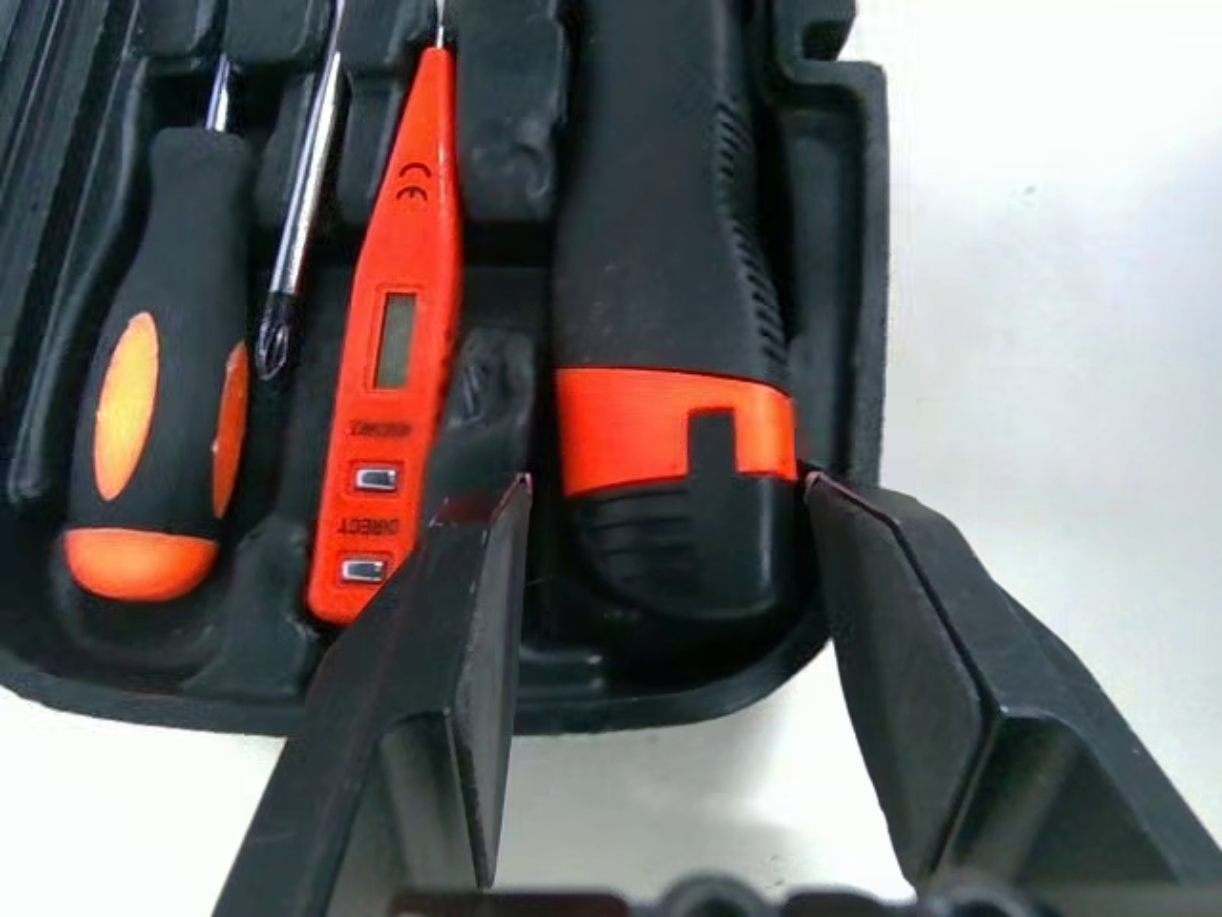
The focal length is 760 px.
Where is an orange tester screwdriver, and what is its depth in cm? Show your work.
Location: (401, 333)
Opposite edges: (349, 305), (457, 322)
Size in the image = sqrt((457 - 349)**2 + (322 - 305)**2) = 109 px
Physical size ~ 1.7 cm
Distance = focal length * physical size / size in the image = 760 * 1.7 / 109 = 11.9 cm
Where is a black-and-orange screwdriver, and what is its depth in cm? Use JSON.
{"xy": [163, 405], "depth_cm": 11.6}
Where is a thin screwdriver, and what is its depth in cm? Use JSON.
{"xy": [273, 342], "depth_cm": 12.2}
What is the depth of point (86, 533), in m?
0.110
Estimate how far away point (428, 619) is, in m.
0.073
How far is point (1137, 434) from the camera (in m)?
0.122
